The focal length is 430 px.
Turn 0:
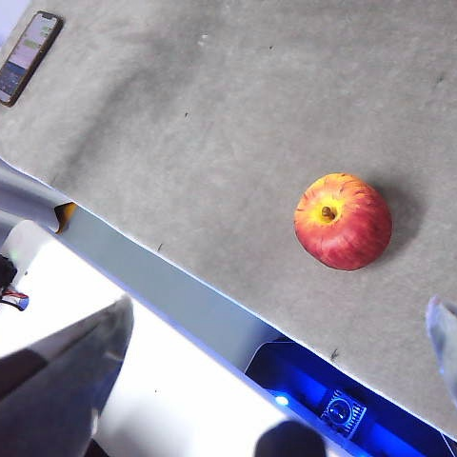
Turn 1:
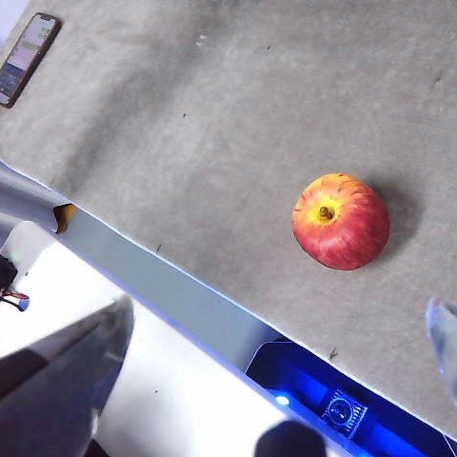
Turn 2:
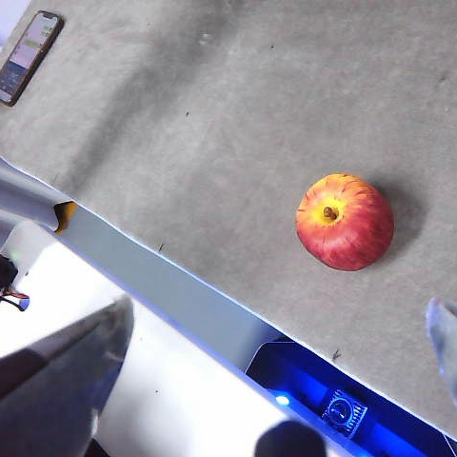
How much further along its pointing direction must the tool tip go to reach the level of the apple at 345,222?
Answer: about 16.4 cm
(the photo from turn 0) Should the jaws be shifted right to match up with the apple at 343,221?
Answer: yes
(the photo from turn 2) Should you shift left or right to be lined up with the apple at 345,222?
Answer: right
